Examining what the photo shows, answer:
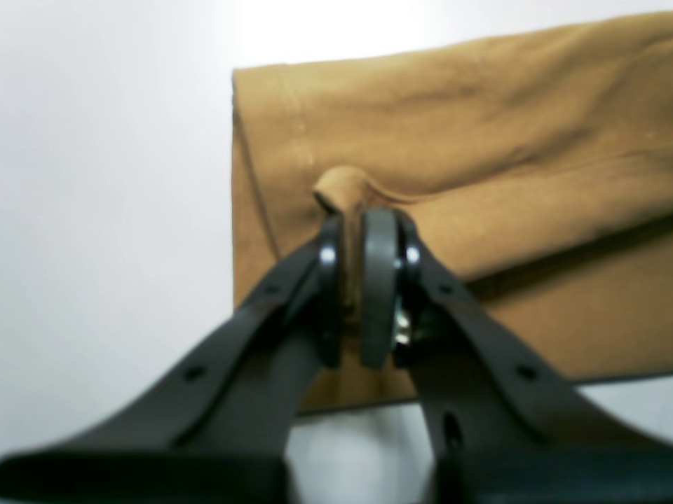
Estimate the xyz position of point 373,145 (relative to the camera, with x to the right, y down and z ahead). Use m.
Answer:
(0.015, -0.041, 0.148)

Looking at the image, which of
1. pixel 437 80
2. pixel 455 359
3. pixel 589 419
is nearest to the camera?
pixel 589 419

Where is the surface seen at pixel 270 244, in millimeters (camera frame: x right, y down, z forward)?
(-28, -3, 164)

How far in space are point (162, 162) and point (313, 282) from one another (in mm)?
105

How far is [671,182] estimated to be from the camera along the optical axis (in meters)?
0.146

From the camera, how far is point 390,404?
0.169m

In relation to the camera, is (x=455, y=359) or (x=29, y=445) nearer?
(x=455, y=359)

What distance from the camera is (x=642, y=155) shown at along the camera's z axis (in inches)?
5.89

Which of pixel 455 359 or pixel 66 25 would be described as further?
pixel 66 25

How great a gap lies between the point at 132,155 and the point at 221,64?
0.053m

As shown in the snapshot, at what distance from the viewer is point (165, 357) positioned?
170 mm

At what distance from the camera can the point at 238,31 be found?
16.1 centimetres

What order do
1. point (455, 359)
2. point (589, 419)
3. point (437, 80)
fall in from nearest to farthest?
point (589, 419) < point (455, 359) < point (437, 80)

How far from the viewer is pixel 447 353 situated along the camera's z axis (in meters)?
0.079

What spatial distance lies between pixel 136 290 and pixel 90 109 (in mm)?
77

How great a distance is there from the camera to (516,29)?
15.6 centimetres

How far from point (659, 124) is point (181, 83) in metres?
0.204

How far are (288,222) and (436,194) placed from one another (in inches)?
2.38

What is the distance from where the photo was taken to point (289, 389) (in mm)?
91

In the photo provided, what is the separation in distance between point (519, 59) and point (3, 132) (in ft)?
0.696

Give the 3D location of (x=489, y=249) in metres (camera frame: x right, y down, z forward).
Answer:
(0.058, -0.001, 0.141)

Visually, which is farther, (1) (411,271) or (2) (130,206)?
(2) (130,206)

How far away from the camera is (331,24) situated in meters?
0.160
